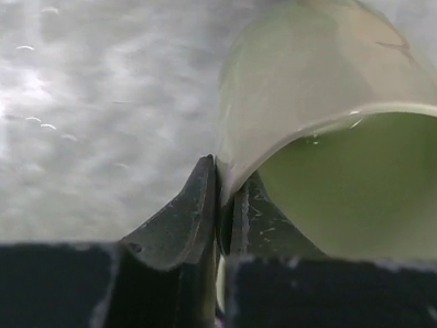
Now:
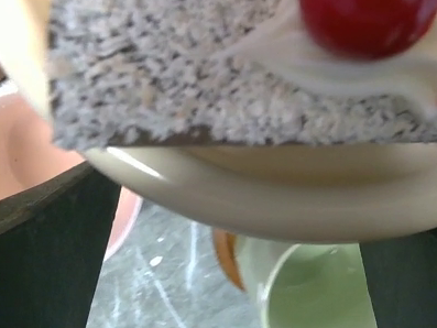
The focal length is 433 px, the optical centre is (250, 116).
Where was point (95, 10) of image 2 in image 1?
out of view
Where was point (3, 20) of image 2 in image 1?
out of view
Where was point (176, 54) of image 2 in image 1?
out of view
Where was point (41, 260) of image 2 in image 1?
on the gripper
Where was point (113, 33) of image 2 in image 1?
out of view
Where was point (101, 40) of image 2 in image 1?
out of view
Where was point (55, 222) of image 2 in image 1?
on the gripper
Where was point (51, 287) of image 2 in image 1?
on the gripper
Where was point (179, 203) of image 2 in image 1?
out of view
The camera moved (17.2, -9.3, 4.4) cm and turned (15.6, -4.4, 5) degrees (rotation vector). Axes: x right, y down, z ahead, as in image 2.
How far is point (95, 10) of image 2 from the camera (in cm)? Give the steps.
In image 1: out of view, so can't triangulate
Estimated depth ≈ 5.2 cm
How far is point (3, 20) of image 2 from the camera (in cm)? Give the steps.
In image 1: out of view, so can't triangulate
Estimated depth ≈ 7.4 cm
